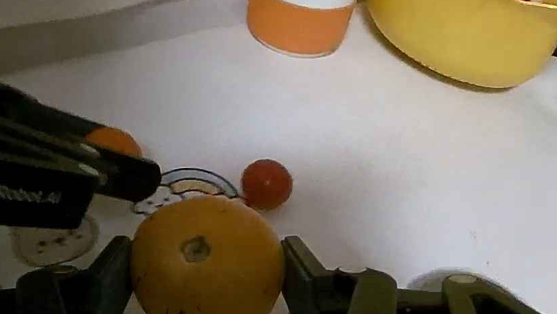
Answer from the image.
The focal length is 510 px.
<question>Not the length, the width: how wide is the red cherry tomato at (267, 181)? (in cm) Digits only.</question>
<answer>2.4</answer>
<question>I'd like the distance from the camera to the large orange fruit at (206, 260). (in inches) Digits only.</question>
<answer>4.8</answer>
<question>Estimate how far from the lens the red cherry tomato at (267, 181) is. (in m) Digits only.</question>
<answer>0.237</answer>
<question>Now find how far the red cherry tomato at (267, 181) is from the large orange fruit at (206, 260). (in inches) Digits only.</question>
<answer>4.6</answer>
